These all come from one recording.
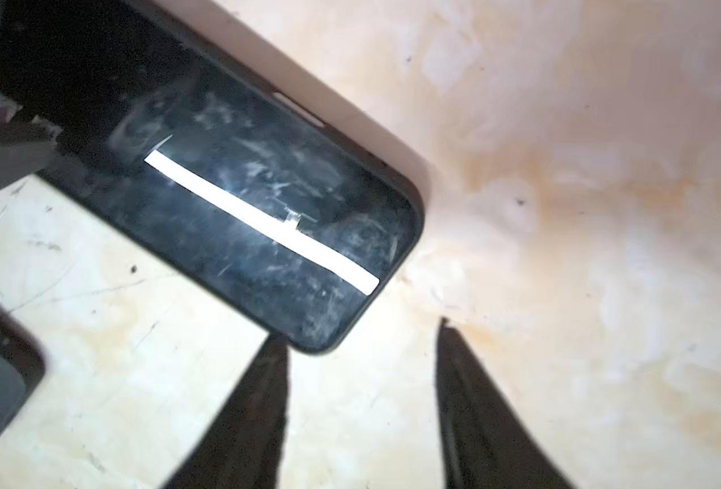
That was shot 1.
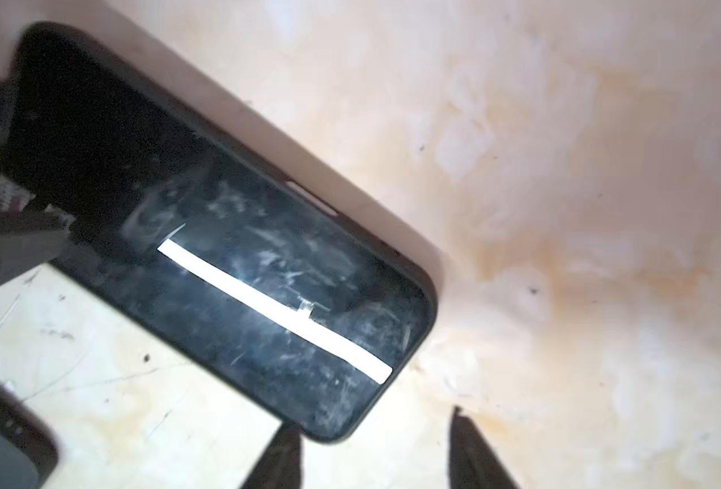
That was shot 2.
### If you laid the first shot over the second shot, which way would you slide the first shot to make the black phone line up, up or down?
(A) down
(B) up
A

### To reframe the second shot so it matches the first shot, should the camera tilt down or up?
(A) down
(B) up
A

